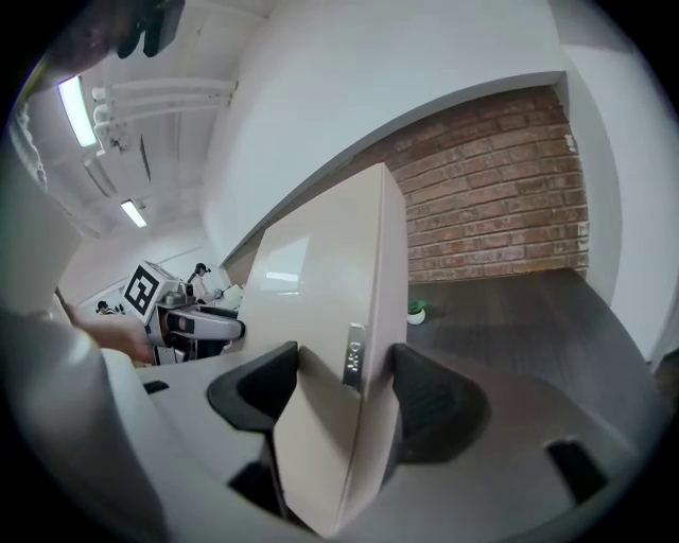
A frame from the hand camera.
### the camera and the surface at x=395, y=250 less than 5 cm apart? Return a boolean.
false

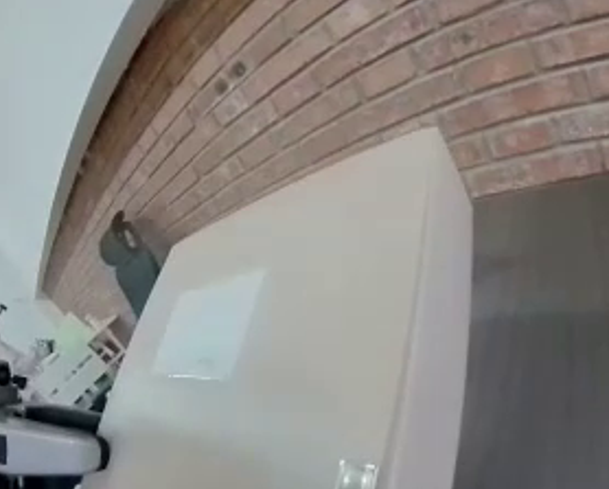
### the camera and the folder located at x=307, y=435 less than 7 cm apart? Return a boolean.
false

